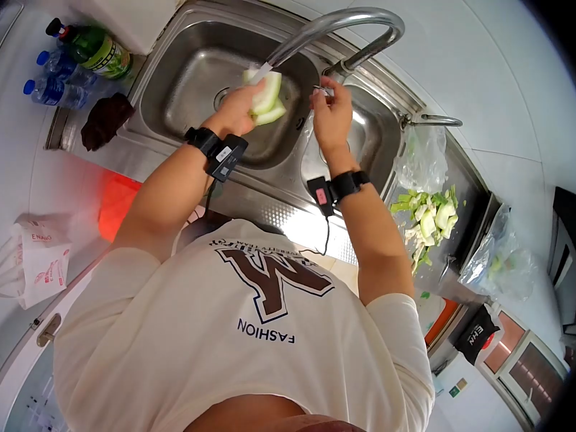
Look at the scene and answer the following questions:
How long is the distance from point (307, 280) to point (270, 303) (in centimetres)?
6.5

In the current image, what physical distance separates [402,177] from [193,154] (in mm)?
530

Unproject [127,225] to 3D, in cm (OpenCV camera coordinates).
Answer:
(-21.9, 1.2, 24.5)

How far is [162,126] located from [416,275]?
0.992 m

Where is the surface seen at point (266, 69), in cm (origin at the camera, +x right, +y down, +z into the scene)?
(-2.8, -23.2, 29.2)

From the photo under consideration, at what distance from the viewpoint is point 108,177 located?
62.2cm

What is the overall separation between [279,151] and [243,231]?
1.020ft

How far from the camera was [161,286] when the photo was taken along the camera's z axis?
18.9 cm

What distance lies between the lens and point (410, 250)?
667mm

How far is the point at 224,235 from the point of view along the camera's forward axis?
0.422 metres

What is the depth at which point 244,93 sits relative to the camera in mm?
328

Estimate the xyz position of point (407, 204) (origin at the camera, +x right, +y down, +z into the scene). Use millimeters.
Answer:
(376, -38, 620)

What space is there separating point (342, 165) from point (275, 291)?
0.721ft

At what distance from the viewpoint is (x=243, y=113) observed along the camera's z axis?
33.3 cm

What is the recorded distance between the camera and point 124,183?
667mm

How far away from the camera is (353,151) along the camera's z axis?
2.263 ft

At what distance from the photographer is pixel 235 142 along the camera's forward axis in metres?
0.300
